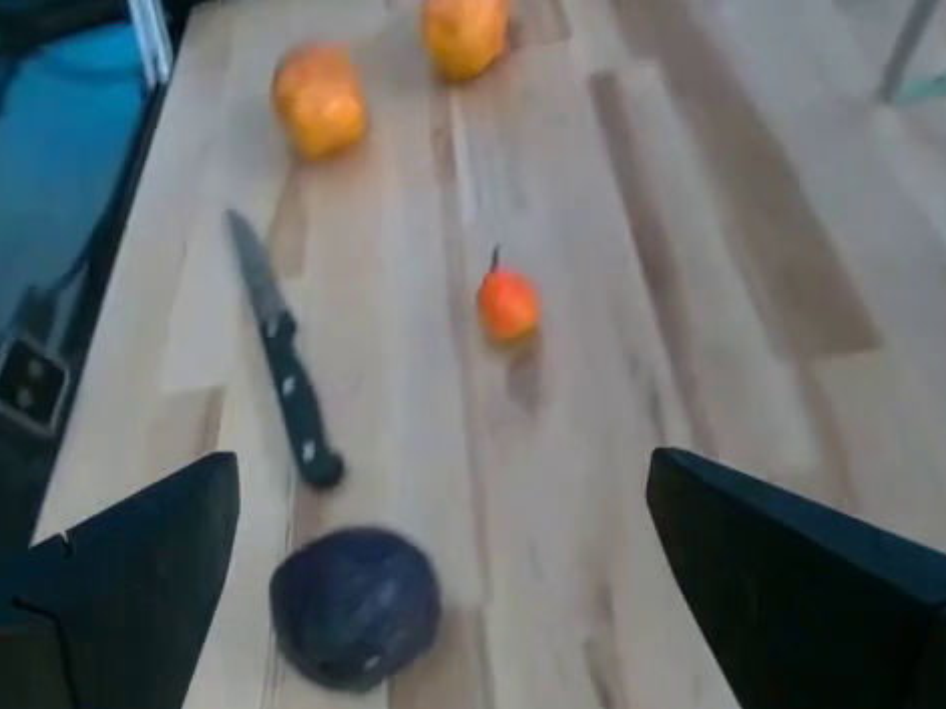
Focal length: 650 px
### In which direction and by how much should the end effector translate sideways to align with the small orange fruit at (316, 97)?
6.0 cm to the left

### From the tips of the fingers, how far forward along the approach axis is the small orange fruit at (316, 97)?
around 33.2 cm

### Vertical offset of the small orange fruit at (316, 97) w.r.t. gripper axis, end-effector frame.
6.9 cm up

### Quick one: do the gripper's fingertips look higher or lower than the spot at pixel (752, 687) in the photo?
higher

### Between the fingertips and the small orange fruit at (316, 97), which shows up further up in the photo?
the small orange fruit at (316, 97)

